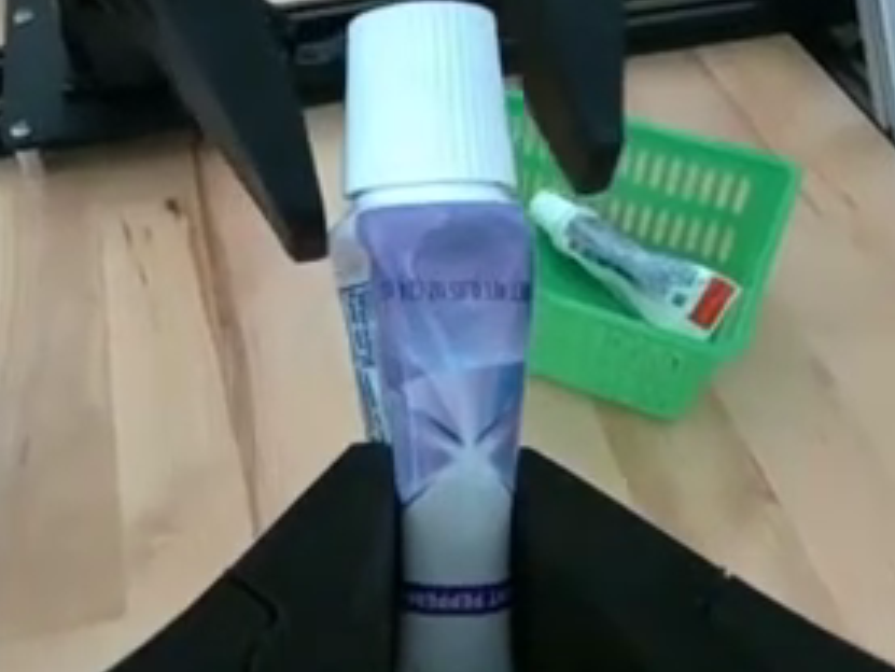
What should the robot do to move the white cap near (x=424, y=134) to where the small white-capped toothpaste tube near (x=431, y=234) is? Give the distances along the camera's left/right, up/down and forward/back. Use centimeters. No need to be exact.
0 cm to the right, 1 cm down, 0 cm back
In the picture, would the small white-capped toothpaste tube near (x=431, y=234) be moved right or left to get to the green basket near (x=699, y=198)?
Right
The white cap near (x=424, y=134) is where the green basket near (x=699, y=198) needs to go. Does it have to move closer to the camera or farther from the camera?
Closer
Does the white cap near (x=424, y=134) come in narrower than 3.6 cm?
Yes
